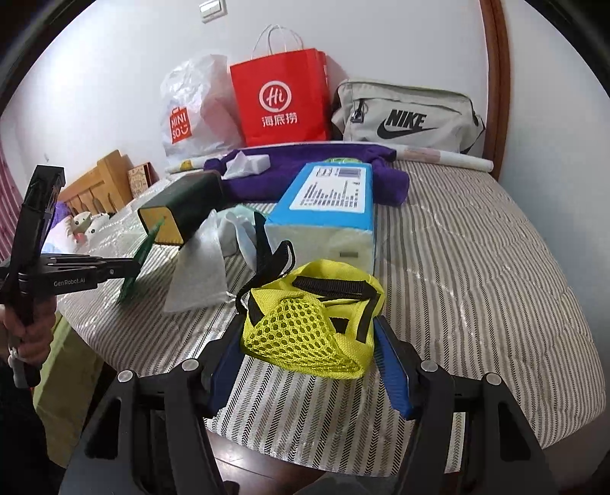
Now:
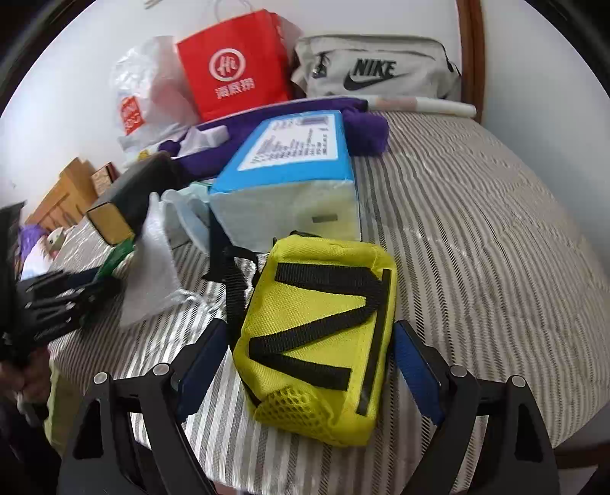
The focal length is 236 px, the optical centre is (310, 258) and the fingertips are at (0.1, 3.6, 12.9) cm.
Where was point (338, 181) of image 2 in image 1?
[362, 230]
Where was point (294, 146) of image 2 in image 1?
[333, 196]
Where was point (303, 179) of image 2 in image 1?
[338, 225]
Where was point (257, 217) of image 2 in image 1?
[300, 247]
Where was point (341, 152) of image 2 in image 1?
[367, 206]
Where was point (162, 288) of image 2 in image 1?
[209, 288]
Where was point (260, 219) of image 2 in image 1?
[302, 249]
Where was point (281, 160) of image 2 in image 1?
[323, 207]
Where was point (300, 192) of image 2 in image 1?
[334, 234]
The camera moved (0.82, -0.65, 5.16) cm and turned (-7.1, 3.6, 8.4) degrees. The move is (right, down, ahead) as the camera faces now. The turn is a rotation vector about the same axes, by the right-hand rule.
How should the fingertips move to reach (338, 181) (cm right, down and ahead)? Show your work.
In image 1: (362, 230)
Lens distortion: too large to triangulate
Depth ≈ 11.8 cm
Right of the camera ≈ 1.5 cm
Down from the camera ≈ -4.0 cm
Offset = (right, down, depth) − fingertips = (1.5, -4.0, 11.8) − (0.1, 3.6, 12.9) = (1.4, -7.6, -1.1) cm
Would the fingertips close on that exact spot? no
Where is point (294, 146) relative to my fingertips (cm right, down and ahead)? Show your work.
In image 1: (333, 196)
Lens distortion: too large to triangulate
Depth ≈ 14.9 cm
Right of the camera ≈ -1.1 cm
Down from the camera ≈ -7.8 cm
Offset = (right, down, depth) − fingertips = (-1.1, -7.8, 14.9) − (0.1, 3.6, 12.9) = (-1.2, -11.4, 2.0) cm
Would the fingertips close on that exact spot? no
